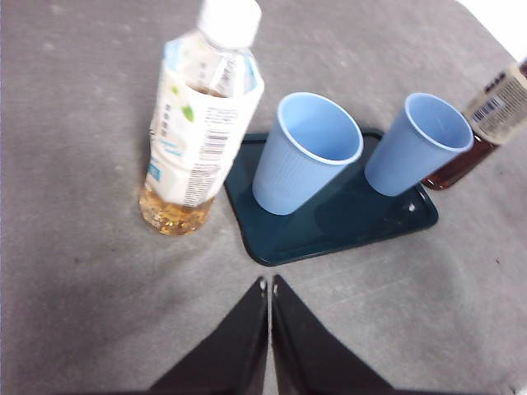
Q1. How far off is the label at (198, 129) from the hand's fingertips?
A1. The label at (198, 129) is 135 mm away.

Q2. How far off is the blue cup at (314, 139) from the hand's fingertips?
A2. The blue cup at (314, 139) is 273 mm away.

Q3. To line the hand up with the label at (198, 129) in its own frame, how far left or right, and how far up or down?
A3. Shift 44 mm left and 30 mm up.

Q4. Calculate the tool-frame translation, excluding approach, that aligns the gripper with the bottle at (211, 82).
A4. Go 35 mm left and 58 mm up.

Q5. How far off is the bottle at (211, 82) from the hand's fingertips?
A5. The bottle at (211, 82) is 141 mm away.

